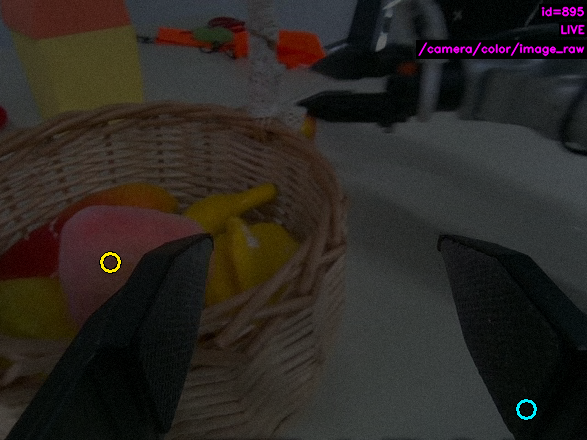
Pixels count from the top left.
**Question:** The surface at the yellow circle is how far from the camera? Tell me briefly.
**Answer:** About 15 cm.

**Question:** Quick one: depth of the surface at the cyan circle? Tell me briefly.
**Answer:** Estimated at 7 cm.

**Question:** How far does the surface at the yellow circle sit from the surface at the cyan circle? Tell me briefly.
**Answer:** Best guess: 14 cm.

